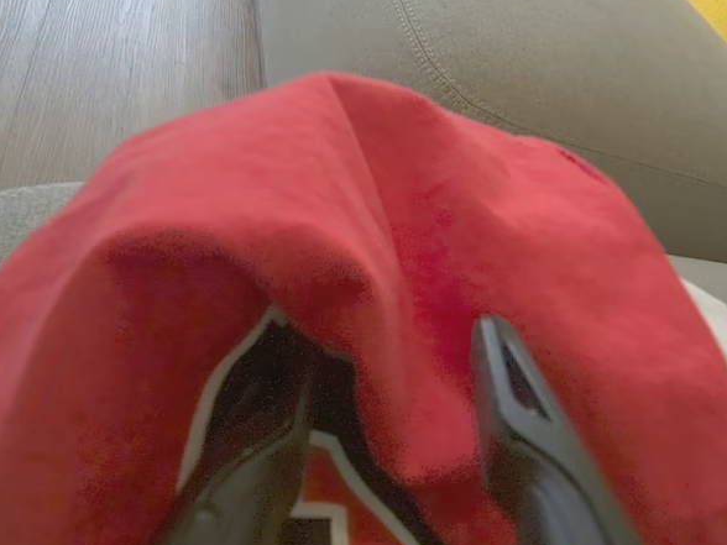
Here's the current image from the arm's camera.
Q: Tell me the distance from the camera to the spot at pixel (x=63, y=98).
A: 74.6 centimeters
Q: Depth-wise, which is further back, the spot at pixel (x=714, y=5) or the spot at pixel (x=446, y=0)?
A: The spot at pixel (x=714, y=5)
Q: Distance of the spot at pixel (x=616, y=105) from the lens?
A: 45.8 centimeters
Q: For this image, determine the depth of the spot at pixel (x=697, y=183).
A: 47.6 centimeters
